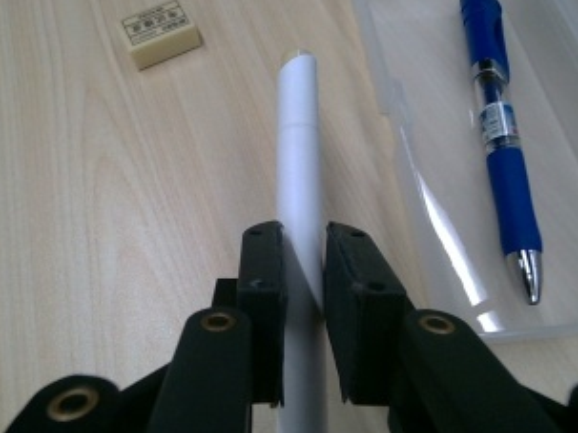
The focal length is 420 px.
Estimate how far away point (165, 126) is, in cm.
17.6
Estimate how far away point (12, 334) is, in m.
0.14
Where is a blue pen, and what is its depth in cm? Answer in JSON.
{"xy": [521, 239], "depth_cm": 13.5}
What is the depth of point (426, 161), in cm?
16.0
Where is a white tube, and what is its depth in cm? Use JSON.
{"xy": [302, 412], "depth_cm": 8.5}
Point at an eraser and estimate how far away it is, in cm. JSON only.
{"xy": [161, 29], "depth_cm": 18.3}
